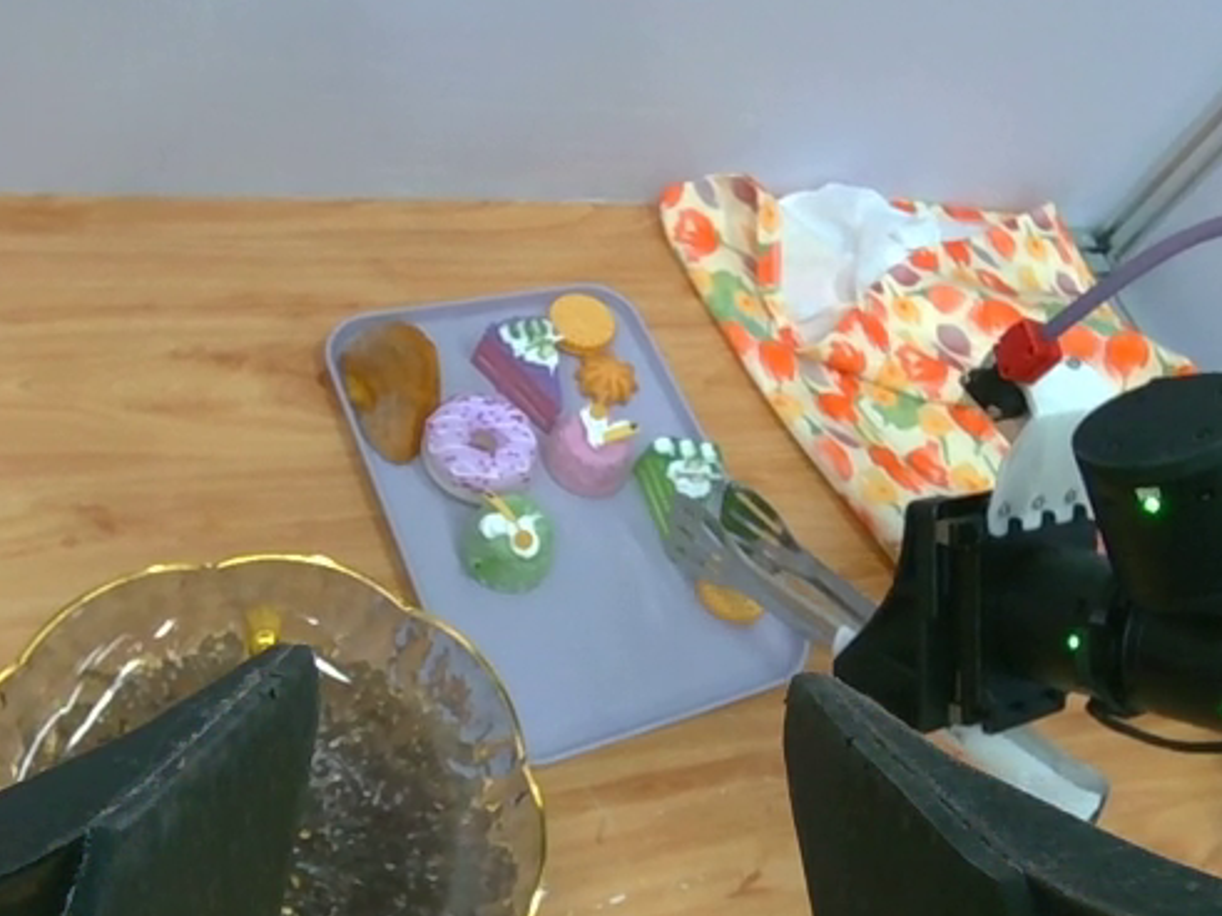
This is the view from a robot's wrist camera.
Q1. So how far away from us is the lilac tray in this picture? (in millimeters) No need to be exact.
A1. Roughly 617 mm.

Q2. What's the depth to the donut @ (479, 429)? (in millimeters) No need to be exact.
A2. Somewhere near 635 mm.

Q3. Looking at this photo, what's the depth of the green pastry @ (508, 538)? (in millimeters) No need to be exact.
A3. Maybe 597 mm.

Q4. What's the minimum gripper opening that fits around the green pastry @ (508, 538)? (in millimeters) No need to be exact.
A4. About 54 mm.

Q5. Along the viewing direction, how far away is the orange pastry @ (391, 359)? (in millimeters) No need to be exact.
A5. About 662 mm from the camera.

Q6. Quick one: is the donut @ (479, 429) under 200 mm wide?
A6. Yes

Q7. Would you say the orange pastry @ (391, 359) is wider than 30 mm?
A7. Yes

